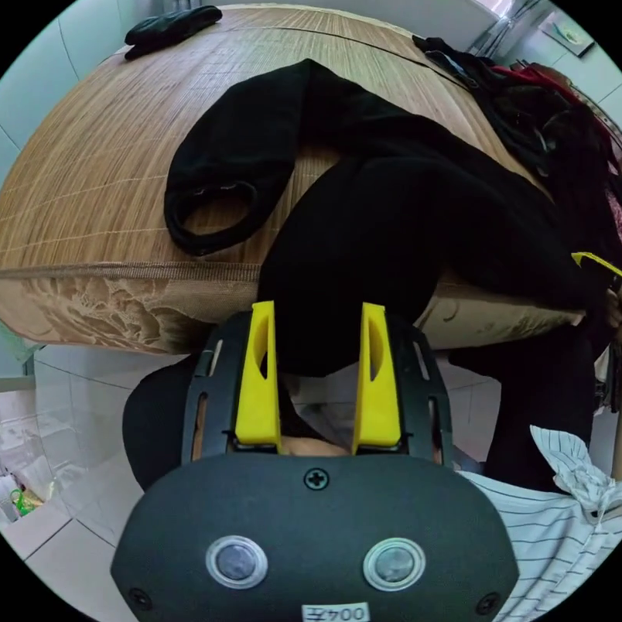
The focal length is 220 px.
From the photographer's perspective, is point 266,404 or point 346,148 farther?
point 346,148

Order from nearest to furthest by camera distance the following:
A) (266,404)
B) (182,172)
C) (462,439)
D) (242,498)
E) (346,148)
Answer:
(242,498) < (266,404) < (182,172) < (346,148) < (462,439)

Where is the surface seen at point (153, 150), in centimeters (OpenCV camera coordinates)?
(-22.0, -22.1, 20.6)

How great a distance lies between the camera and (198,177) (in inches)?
6.65

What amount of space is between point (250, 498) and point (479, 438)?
4.945 ft

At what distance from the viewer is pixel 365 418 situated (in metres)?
0.067

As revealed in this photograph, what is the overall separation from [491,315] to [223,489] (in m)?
0.380

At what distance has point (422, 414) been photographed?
67mm

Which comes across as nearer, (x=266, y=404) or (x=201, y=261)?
(x=266, y=404)

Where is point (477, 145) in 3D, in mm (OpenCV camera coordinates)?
(389, -392, 328)

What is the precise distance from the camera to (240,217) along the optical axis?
20.4cm

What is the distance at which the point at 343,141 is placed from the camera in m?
0.225

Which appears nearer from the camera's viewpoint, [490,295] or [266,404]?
[266,404]

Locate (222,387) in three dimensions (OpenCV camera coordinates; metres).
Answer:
(-0.033, 0.029, 0.076)

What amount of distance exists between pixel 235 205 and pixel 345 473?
0.778 ft

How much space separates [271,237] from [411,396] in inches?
7.30

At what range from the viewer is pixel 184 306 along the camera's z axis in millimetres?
218

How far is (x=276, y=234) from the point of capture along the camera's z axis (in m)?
0.207

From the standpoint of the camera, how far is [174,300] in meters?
0.211

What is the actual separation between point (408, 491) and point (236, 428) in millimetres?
55

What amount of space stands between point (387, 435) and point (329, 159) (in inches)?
11.27

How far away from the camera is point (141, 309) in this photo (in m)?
0.219

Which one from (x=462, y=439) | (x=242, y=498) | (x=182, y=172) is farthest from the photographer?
(x=462, y=439)
